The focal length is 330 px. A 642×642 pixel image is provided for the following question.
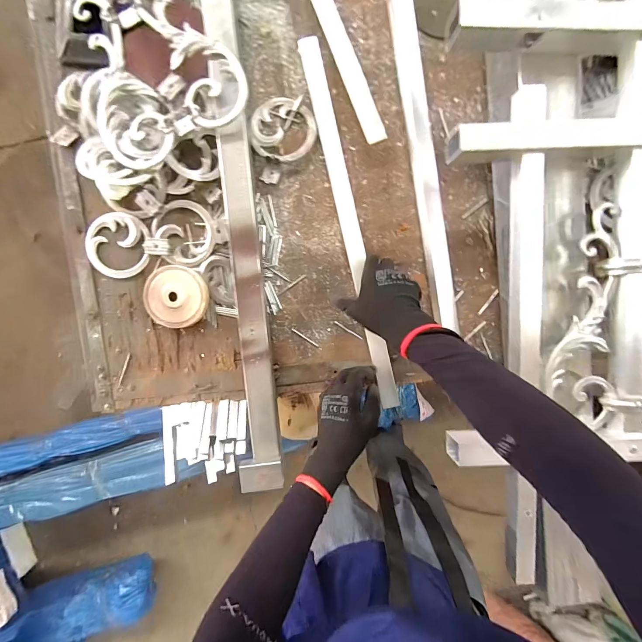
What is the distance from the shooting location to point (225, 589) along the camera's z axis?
13.62 inches

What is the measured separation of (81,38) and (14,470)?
1.283 metres

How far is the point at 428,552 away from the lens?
0.532m

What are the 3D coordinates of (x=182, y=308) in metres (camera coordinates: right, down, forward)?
(-0.214, -0.019, 0.508)

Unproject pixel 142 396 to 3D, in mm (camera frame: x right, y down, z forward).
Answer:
(-287, 122, 530)

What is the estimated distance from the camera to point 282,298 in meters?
0.527

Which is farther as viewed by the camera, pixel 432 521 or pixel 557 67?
pixel 432 521

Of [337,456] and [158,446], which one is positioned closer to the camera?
[337,456]

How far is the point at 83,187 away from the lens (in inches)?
20.10

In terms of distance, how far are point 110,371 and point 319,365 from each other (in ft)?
1.101

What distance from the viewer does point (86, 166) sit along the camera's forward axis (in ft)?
1.532

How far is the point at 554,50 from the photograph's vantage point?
0.456 meters

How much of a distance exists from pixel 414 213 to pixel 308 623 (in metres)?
0.570

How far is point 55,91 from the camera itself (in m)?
0.496

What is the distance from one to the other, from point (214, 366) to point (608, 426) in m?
0.569

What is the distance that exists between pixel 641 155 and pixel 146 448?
4.366 ft

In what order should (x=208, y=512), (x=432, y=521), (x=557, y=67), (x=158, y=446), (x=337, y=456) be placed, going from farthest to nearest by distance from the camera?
1. (x=208, y=512)
2. (x=158, y=446)
3. (x=432, y=521)
4. (x=557, y=67)
5. (x=337, y=456)

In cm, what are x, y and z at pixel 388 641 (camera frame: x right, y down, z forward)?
(5.4, 25.8, 26.5)

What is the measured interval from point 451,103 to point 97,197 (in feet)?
1.869

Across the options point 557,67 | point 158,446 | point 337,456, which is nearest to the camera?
point 337,456

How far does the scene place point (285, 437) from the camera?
2.383 feet

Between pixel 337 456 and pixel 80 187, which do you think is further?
pixel 80 187

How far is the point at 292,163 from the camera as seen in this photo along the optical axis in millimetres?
500
